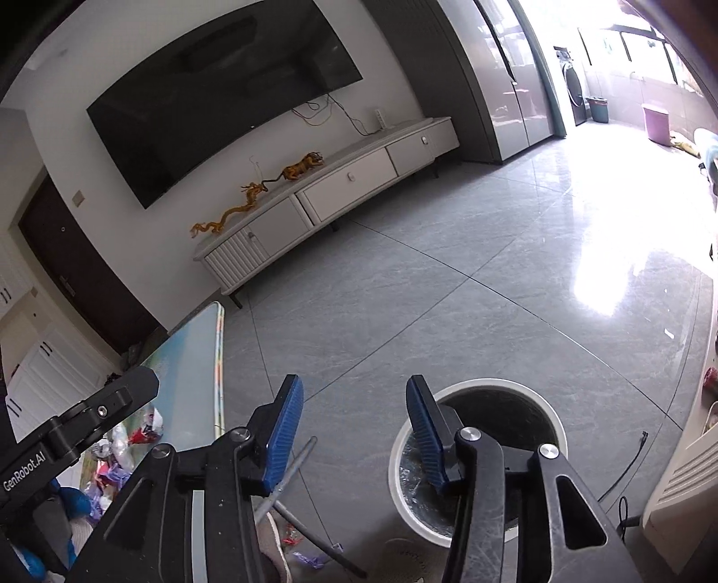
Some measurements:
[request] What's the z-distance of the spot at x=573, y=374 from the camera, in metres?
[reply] about 0.526 m
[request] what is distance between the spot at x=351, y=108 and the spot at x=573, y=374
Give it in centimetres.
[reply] about 189.3 cm
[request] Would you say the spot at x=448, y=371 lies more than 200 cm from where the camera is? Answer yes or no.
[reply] no
